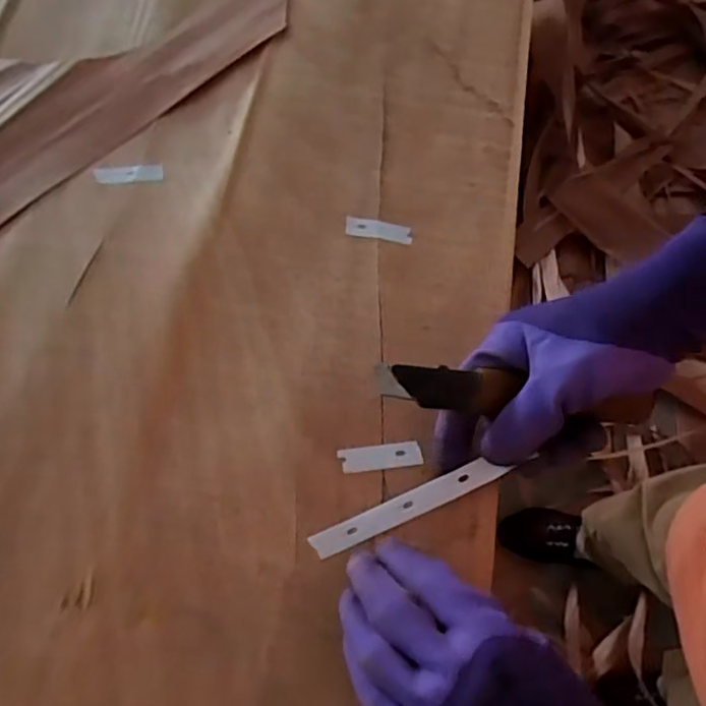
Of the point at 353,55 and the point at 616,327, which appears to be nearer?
the point at 616,327

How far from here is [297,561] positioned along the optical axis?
1.088ft

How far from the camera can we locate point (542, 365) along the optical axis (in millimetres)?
302

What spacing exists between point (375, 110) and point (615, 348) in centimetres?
26.2

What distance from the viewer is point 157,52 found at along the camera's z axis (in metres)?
0.484

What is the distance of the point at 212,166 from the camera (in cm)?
43.6

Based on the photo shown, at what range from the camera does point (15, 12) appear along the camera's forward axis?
0.522 m

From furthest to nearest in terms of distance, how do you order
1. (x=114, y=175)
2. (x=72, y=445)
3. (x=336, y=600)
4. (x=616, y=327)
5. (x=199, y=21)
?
(x=199, y=21) → (x=114, y=175) → (x=72, y=445) → (x=336, y=600) → (x=616, y=327)

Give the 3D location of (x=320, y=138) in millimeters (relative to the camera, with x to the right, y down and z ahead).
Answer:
(-22, -150, 441)

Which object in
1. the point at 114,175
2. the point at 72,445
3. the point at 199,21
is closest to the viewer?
the point at 72,445

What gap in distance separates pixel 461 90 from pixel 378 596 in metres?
0.363

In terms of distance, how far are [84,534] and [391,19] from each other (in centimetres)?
42.7

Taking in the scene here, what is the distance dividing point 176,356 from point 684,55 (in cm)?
158.9

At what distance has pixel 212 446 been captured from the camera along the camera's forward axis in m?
0.358

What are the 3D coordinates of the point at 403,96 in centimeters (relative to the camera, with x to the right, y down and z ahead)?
(3.7, -18.8, 46.3)

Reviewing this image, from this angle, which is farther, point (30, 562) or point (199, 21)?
point (199, 21)

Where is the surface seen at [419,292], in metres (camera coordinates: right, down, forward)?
(0.042, -0.038, 0.400)

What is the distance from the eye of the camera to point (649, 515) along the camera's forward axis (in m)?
0.758

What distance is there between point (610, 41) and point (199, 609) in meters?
1.671

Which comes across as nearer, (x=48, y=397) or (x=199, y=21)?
(x=48, y=397)

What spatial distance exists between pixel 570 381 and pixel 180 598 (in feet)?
0.733

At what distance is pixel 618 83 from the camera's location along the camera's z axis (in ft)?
4.855

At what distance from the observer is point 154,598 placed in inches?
12.85
